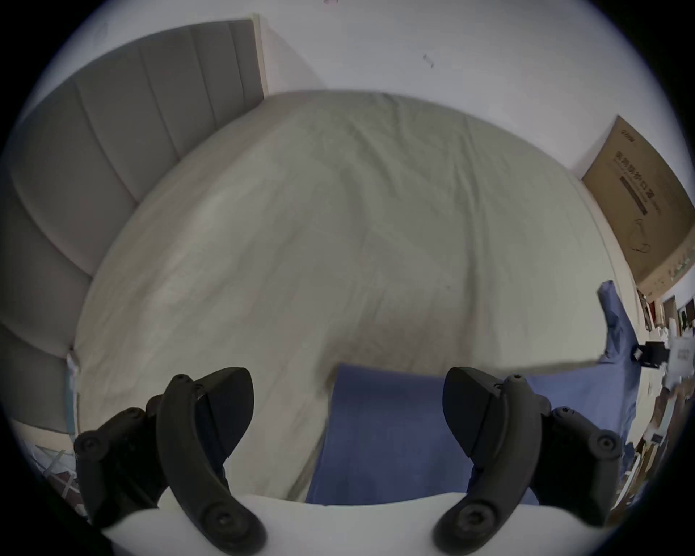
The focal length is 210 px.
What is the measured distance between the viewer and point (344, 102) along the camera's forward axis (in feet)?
1.388

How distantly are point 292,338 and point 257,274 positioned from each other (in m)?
0.068

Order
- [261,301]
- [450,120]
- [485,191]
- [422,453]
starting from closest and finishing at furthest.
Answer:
[422,453], [261,301], [485,191], [450,120]

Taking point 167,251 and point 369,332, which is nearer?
point 369,332

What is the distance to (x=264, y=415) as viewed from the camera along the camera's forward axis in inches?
4.69

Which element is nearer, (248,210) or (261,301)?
(261,301)

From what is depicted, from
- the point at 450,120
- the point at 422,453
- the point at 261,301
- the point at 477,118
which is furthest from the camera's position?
the point at 477,118

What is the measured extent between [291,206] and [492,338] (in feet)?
0.791

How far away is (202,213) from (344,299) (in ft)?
0.700

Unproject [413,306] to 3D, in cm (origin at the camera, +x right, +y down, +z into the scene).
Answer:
(5.4, 2.2, 16.2)

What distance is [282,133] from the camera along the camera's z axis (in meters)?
0.318

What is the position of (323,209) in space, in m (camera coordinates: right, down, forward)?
(-0.026, -0.074, 0.211)

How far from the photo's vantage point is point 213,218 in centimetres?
20.7

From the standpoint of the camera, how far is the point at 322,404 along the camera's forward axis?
0.412ft

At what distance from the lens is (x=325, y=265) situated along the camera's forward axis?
178 mm

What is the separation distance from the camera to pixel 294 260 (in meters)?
0.180

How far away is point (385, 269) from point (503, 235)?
172 millimetres

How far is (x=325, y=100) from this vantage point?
17.47 inches

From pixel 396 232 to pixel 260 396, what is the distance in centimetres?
18.7

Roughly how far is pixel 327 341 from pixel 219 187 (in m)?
0.258

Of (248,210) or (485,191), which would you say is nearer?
(248,210)

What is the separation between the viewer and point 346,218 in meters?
0.206

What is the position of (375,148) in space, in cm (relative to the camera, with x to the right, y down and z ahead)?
(4.3, -20.6, 28.2)
